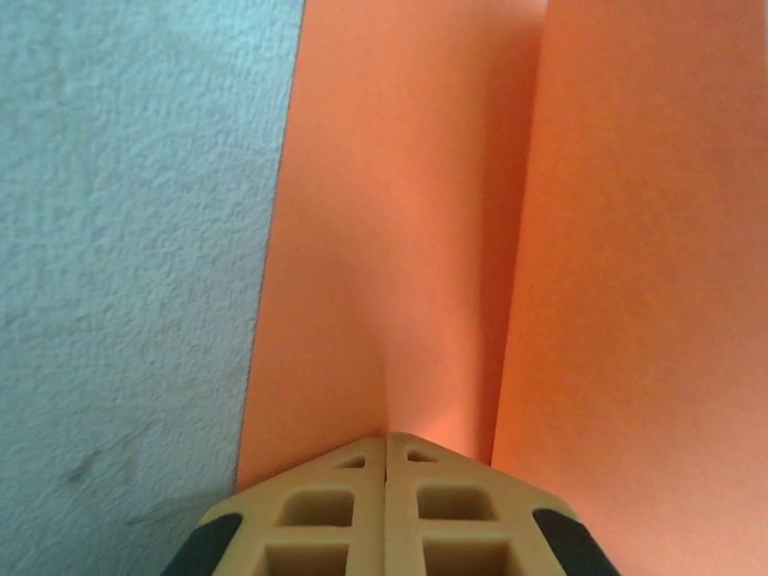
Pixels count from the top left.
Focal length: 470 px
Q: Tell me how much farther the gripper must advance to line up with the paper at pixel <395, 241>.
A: Approximately 0.7 cm.
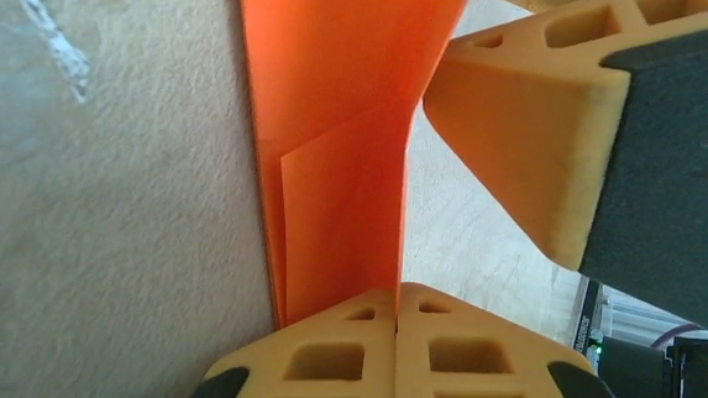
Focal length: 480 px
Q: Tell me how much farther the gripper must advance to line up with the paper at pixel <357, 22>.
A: Approximately 1.0 cm.
